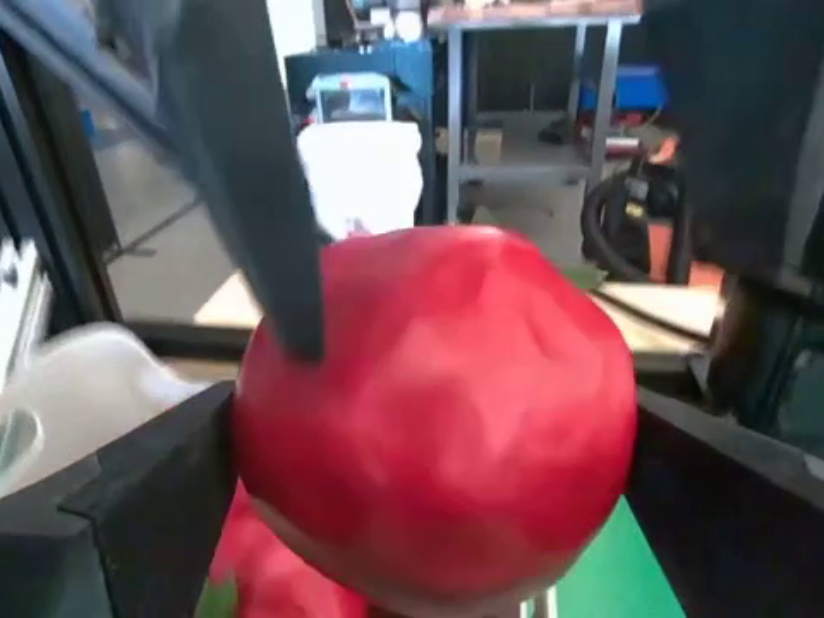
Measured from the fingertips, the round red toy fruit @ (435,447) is 3.6 centimeters away.
